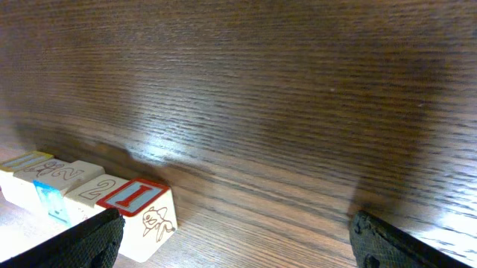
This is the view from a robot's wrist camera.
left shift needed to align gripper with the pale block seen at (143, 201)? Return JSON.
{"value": true}
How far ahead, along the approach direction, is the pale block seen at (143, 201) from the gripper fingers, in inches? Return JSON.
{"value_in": 1.2}
